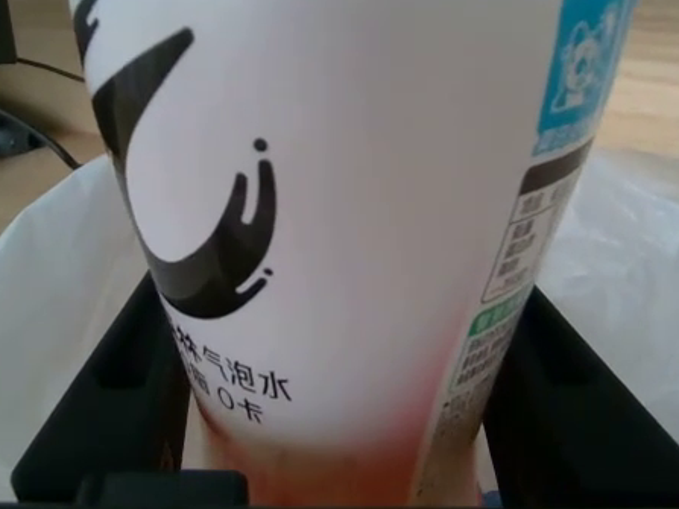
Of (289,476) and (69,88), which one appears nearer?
(289,476)

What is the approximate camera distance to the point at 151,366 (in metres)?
0.085

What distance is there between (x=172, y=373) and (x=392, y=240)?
0.051 meters

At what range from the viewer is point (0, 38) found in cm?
24.4

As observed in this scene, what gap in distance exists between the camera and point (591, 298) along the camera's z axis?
7.18 inches

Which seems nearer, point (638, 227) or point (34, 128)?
point (638, 227)

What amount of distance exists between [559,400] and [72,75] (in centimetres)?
43.0

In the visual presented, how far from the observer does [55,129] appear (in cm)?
42.0

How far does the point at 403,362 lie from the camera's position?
6.9 cm

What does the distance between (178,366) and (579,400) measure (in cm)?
6.7

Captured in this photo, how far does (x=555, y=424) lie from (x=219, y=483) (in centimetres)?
5.0

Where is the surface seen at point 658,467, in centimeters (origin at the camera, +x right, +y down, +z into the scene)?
(4.3, 2.9, 7.1)

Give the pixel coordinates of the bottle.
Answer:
(339,210)

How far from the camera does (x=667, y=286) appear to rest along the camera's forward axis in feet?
0.571

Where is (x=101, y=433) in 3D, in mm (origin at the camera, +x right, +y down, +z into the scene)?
(-35, 27, 70)

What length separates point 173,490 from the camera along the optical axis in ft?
0.196

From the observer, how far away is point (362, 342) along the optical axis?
6.6 cm

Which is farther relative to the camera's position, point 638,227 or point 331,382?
point 638,227
